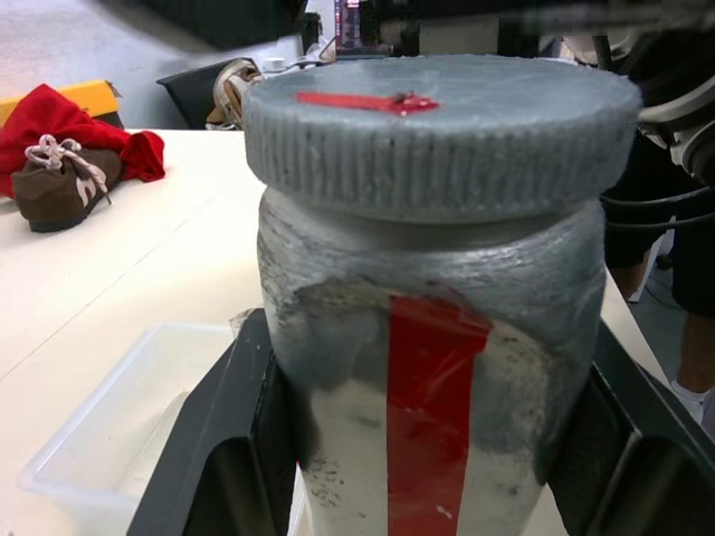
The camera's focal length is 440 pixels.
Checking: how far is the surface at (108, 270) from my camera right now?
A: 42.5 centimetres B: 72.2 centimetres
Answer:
A
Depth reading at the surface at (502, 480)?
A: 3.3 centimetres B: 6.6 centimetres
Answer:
B
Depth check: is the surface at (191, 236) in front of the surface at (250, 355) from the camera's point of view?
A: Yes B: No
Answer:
B
